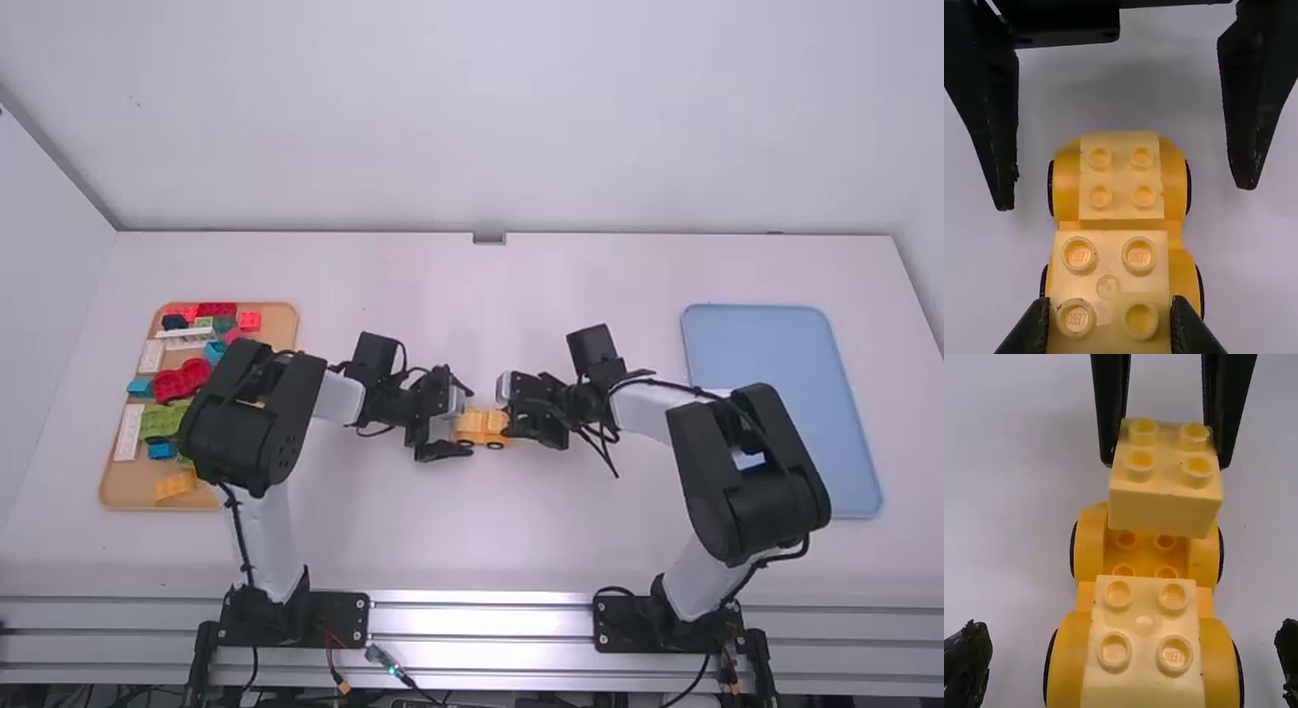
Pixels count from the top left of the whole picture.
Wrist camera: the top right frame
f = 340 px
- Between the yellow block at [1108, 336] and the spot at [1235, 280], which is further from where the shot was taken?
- The spot at [1235, 280]
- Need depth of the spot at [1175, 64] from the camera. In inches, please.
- 8.2 inches
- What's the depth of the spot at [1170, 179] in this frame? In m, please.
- 0.137 meters
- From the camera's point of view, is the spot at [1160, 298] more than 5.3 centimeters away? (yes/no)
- Yes
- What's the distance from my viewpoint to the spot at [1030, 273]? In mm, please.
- 150 millimeters
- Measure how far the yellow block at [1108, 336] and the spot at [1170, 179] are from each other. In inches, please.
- 2.8 inches
